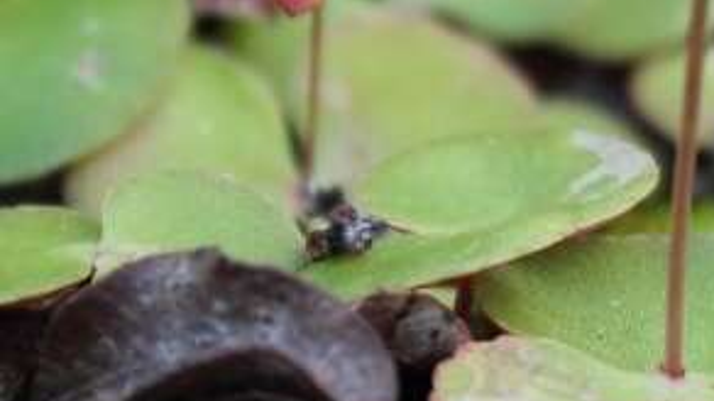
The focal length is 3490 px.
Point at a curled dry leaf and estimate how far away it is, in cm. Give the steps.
Location: (204, 345)
Endpoints: (40, 353), (380, 341)
Size in pixels = √((380 − 40)² + (353 − 341)²) = 340 px
Actual size ≈ 1.2 cm
Depth = focal length × actual size / size in pixels = 3490 × 1.2 / 340 = 12.3 cm
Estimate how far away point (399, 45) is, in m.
0.153
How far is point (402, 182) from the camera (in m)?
0.136
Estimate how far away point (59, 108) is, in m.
0.143
